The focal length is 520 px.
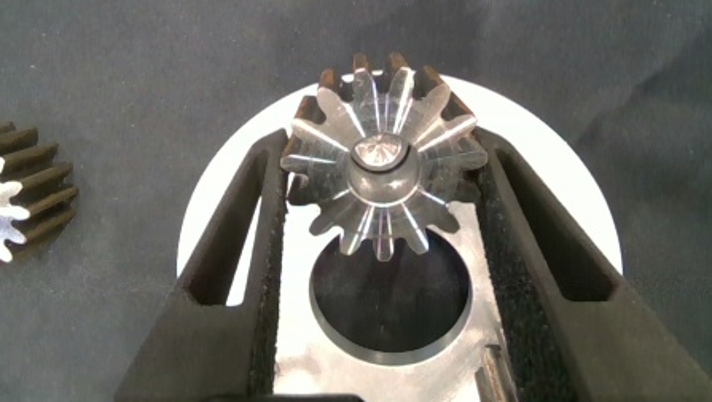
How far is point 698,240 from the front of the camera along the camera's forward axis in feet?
0.523

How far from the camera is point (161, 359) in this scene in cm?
7.1

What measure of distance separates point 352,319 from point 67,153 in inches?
4.33

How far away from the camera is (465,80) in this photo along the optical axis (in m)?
0.150

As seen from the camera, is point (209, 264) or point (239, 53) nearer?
point (209, 264)

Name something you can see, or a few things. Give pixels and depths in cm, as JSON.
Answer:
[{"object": "gear", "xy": [379, 173], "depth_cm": 10.7}]

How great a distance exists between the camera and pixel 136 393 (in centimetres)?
6.7

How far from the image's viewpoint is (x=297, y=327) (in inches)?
6.75

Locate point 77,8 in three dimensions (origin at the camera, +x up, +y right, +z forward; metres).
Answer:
(0.060, -0.087, 0.152)

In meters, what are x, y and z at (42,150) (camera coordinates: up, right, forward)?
(0.016, -0.100, 0.158)

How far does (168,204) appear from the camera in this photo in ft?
0.555

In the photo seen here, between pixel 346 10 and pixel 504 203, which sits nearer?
pixel 504 203

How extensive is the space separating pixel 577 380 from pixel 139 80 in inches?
5.67

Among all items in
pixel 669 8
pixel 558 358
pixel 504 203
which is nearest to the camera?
pixel 558 358

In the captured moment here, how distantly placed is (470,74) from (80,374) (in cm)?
17.6

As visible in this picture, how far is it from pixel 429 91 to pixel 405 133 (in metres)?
0.011

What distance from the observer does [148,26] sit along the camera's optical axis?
152 millimetres

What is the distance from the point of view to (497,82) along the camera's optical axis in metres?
0.150
